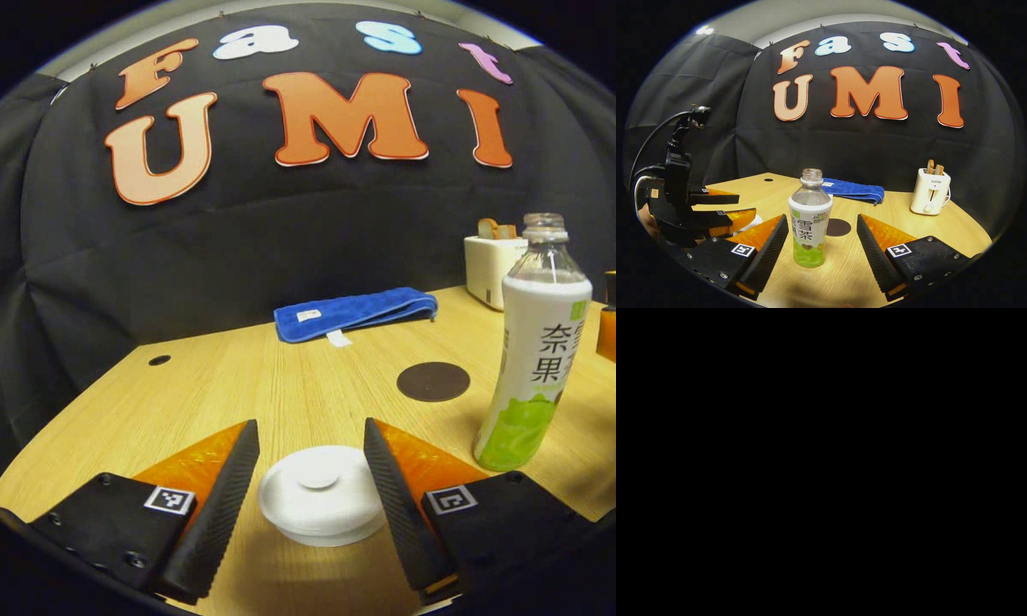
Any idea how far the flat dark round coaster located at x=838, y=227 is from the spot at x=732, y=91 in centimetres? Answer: 126 cm
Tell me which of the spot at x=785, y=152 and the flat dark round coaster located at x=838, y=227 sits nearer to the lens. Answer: the flat dark round coaster located at x=838, y=227
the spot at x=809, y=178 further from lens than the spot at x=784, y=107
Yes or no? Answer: no
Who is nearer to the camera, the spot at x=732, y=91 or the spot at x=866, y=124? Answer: the spot at x=866, y=124
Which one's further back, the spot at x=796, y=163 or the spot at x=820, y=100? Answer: the spot at x=796, y=163
